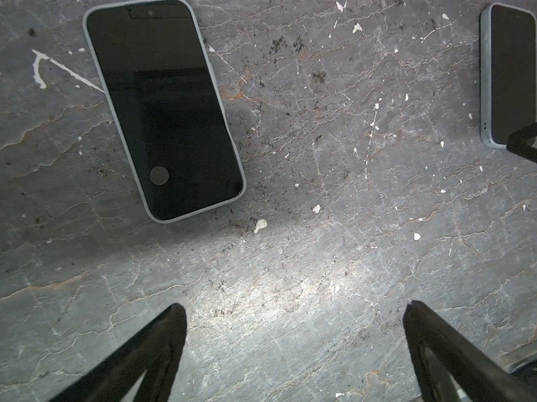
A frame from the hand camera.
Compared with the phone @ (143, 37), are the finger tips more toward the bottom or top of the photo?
bottom
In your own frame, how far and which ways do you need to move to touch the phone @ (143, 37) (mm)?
108 left / 108 up / 131 forward
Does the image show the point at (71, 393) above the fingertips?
no
